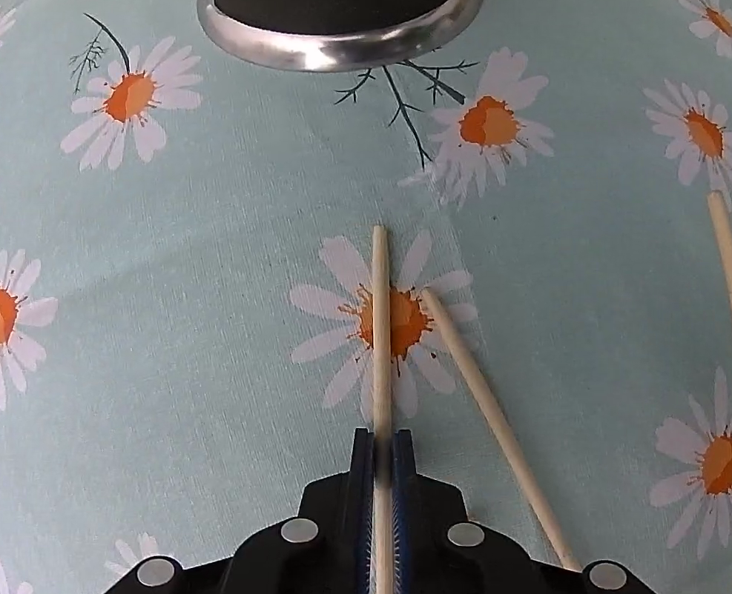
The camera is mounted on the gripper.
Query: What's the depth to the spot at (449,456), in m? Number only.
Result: 0.125
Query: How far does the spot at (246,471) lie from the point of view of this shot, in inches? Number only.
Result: 4.9
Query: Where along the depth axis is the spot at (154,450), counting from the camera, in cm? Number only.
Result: 12.7
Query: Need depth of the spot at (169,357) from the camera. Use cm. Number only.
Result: 13.2
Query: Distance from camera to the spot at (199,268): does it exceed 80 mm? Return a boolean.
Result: true
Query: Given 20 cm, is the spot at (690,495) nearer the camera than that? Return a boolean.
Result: true
